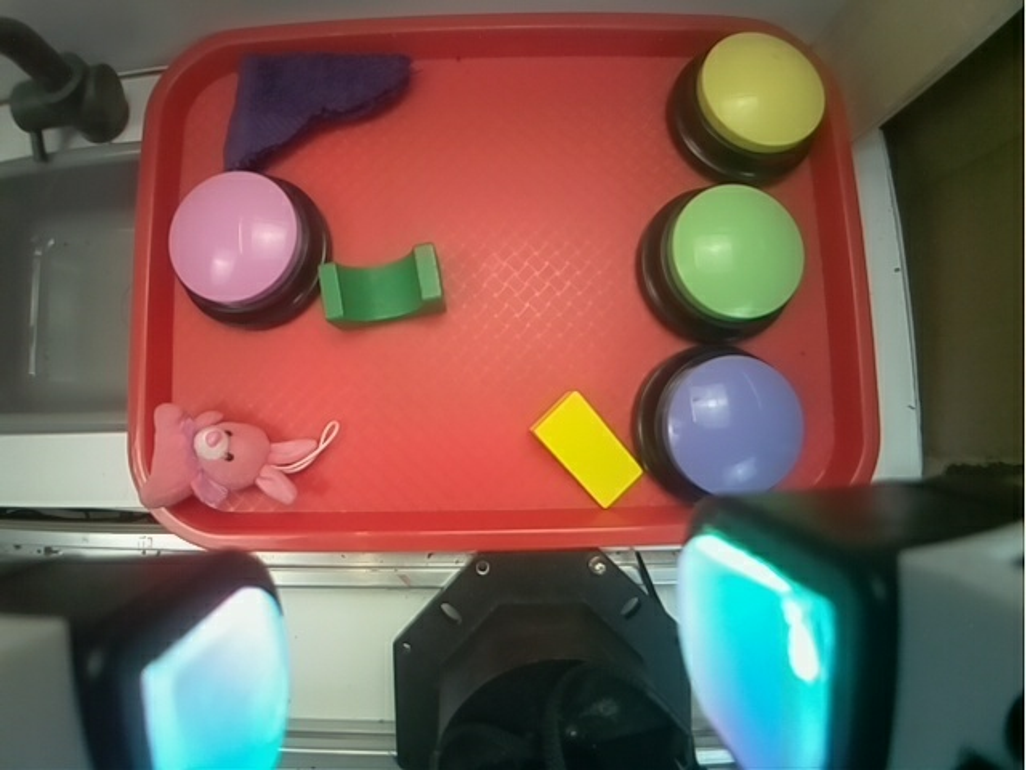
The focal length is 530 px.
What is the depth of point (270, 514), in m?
0.289
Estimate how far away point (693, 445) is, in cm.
26.5
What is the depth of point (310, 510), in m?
0.289
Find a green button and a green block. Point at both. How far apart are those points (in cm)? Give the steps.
Green button: at (733, 255), depth ≈ 26.2 cm
Green block: at (380, 287), depth ≈ 27.9 cm
Difference in the image plane ≈ 18.0 cm
Depth difference = 27.9 - 26.2 = 1.7 cm
Total distance = √(difference in the image plane² + depth difference²) = √(18.0² + 1.7²) = 18.1 cm
